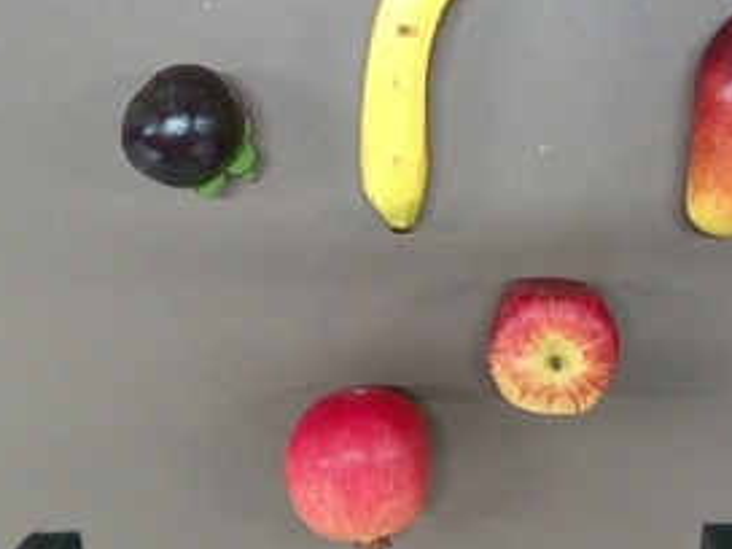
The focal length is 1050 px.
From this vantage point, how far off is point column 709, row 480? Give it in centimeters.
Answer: About 58.4 centimetres
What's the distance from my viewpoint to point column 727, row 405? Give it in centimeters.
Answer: About 57.2 centimetres
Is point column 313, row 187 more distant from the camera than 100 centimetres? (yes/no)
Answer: No
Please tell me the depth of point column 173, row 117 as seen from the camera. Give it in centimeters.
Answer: About 51.2 centimetres
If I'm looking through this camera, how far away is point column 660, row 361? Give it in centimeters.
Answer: About 57.0 centimetres
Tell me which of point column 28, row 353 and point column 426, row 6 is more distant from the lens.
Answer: Point column 28, row 353
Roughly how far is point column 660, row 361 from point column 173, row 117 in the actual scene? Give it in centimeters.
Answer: About 29.0 centimetres
